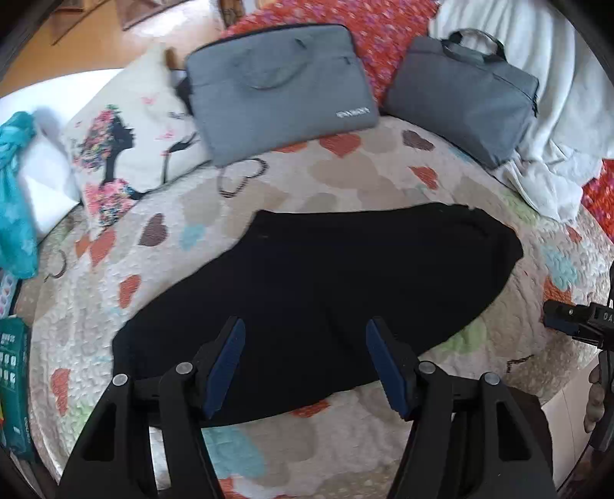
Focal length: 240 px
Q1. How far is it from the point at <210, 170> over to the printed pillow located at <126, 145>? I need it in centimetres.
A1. Around 20.7 centimeters.

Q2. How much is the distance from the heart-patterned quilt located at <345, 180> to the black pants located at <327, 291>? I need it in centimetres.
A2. Around 20.4 centimeters.

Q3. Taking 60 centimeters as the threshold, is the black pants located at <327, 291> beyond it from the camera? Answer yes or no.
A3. No.

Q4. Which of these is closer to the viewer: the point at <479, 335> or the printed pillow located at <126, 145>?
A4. The point at <479, 335>.

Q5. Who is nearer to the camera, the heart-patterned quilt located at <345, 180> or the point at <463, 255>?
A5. The point at <463, 255>.

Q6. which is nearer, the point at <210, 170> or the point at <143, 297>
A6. The point at <143, 297>.

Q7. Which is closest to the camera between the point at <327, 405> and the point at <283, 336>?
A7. The point at <327, 405>.

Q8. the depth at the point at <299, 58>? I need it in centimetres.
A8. Around 36.8 centimeters.

